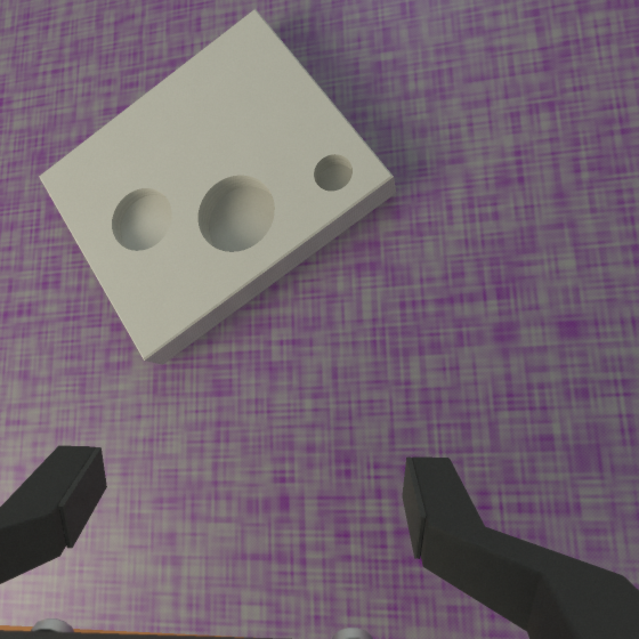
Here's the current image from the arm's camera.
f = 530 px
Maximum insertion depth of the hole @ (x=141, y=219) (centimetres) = 0.5 centimetres
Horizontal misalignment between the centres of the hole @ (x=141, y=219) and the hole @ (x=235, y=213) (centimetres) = 2.9 centimetres
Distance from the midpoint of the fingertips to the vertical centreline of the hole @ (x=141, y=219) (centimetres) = 8.1 centimetres
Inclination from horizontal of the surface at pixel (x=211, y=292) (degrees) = 0 deg
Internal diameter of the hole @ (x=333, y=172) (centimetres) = 1.1 centimetres
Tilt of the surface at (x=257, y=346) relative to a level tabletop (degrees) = 0 deg
